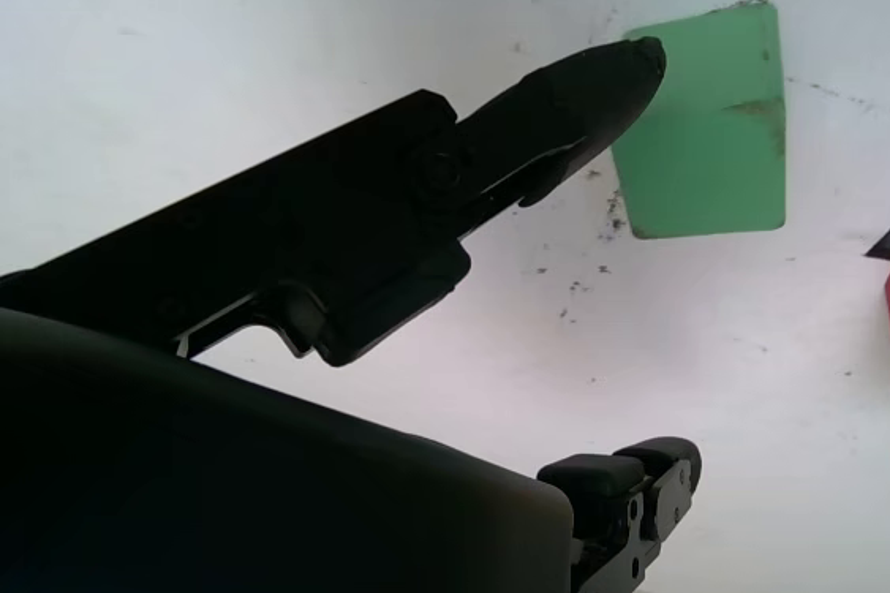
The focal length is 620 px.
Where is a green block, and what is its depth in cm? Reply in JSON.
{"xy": [708, 120], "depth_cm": 16.9}
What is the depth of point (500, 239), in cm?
29.0
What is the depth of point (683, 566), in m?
0.632
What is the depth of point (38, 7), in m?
0.237
